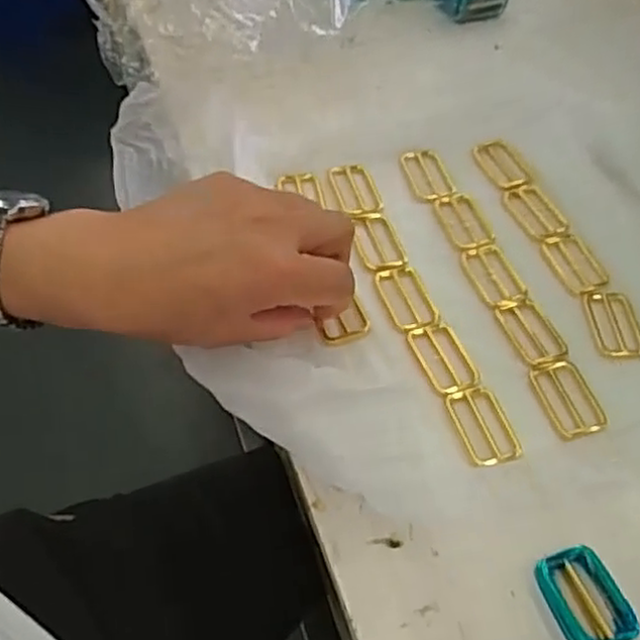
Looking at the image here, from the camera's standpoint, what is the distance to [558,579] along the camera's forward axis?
35.0cm

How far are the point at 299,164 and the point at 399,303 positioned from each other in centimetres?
13.8

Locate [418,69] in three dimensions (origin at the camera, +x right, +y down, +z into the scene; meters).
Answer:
(0.081, -0.206, 0.603)

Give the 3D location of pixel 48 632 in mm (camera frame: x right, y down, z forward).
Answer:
(-161, 185, 416)

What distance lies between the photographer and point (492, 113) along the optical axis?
544 millimetres

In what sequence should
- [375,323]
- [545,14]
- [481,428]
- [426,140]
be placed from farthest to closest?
[545,14], [426,140], [375,323], [481,428]

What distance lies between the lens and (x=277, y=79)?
58.5 cm

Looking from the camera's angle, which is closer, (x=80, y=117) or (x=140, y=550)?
(x=140, y=550)

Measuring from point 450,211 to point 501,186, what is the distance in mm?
43

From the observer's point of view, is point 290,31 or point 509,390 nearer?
point 509,390

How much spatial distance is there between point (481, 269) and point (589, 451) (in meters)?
0.148

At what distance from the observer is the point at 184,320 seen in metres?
0.379

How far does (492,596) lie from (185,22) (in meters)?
0.460

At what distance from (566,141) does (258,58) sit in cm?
25.1

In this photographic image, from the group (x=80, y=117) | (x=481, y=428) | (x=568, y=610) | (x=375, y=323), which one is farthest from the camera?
(x=80, y=117)

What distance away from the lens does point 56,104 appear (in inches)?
80.17

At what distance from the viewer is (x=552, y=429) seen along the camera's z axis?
1.345 feet

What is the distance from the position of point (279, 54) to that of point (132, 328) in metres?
0.320

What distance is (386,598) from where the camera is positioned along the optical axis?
1.154 ft

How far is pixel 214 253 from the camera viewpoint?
362 mm

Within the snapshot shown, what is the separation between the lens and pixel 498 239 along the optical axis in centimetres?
50.2

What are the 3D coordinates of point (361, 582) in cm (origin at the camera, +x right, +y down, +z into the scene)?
(2.1, 13.4, 35.7)

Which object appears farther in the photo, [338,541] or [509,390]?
[509,390]
